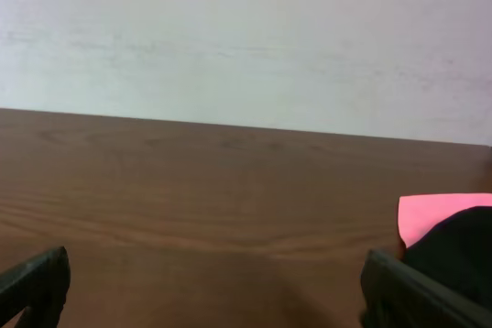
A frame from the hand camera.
Query: Does the pink garment at (424, 209) appear somewhere other than right of the photo's centre?
Result: no
Query: If this photo were flipped top to bottom, which half would the part of the black fabric at (461, 255) appear in, left or right?
Result: right
